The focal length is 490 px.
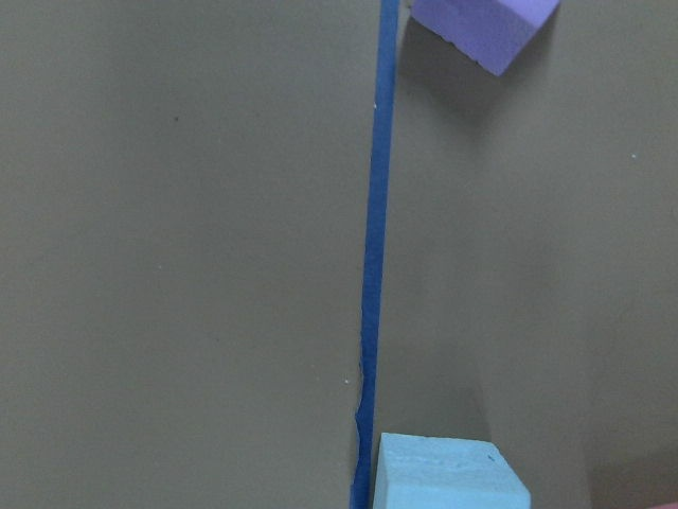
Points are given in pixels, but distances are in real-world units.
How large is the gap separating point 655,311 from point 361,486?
175 millimetres

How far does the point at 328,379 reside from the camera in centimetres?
25.0

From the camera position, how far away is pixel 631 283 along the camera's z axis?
0.811 ft

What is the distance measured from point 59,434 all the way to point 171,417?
0.06 metres

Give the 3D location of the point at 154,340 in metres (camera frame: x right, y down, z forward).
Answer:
(-0.095, 0.045, 0.250)

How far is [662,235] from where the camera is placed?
246mm

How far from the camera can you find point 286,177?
246mm

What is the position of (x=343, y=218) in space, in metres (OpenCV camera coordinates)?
(0.002, -0.017, 0.247)

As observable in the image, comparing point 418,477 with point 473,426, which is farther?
point 473,426

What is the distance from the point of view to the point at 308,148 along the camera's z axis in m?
0.25

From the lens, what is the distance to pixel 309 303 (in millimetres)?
249

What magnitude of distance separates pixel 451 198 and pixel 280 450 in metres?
0.16

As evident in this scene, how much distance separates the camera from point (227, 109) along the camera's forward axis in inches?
9.65

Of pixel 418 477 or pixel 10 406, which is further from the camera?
pixel 10 406

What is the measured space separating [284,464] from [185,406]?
59 mm

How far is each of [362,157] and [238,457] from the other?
0.546 ft

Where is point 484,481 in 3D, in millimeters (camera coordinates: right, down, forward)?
(63, 99, 212)

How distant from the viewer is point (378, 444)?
0.825ft

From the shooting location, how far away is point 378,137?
0.24 metres

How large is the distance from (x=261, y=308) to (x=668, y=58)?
9.45 inches
